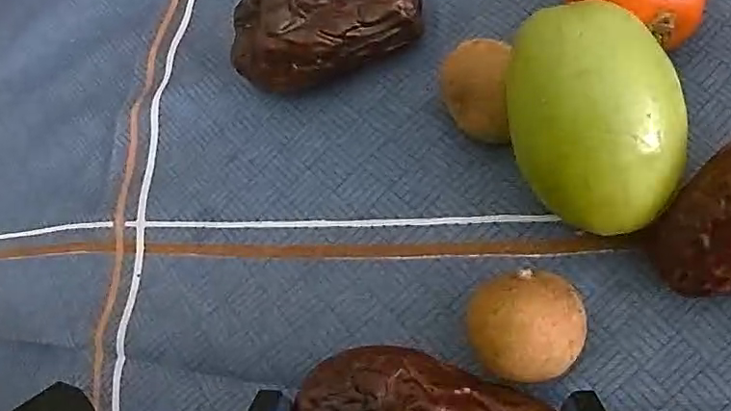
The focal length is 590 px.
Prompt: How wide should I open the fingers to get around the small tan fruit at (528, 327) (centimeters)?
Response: 2.4 centimeters

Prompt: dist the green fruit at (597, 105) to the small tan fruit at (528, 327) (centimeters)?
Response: 4.6 centimeters

